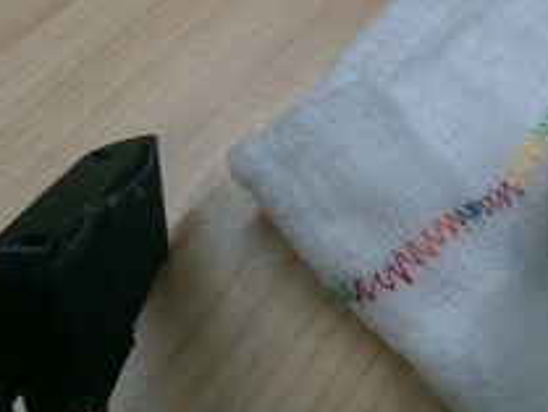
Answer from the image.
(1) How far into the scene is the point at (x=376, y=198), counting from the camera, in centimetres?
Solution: 7.8 cm
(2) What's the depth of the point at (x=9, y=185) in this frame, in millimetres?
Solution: 115 mm
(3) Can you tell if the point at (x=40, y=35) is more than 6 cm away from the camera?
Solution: Yes
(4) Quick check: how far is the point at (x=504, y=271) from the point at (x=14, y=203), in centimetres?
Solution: 9.0 cm
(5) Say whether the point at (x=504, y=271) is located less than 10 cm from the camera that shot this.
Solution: Yes
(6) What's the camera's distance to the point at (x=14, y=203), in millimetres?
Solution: 114 mm
